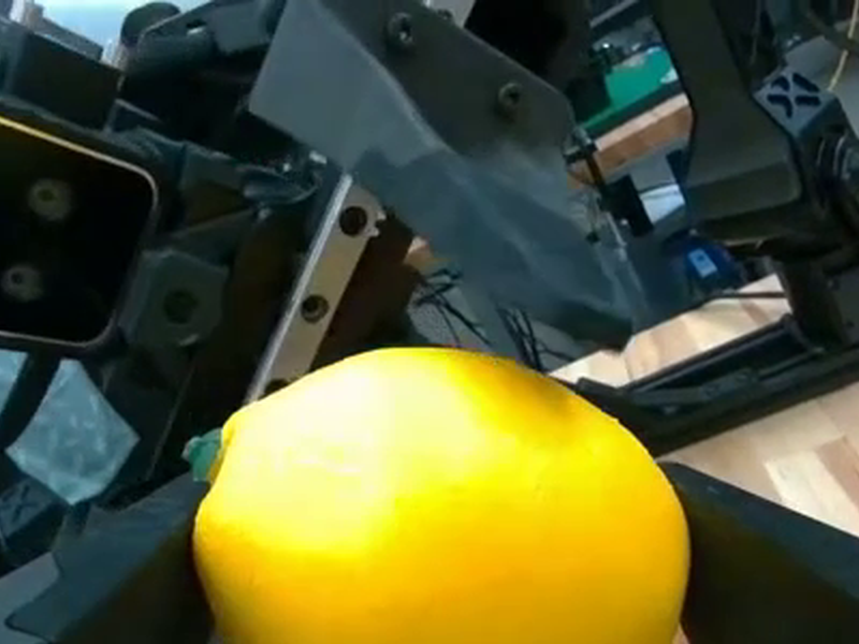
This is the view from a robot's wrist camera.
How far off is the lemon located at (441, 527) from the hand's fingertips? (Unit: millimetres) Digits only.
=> 39
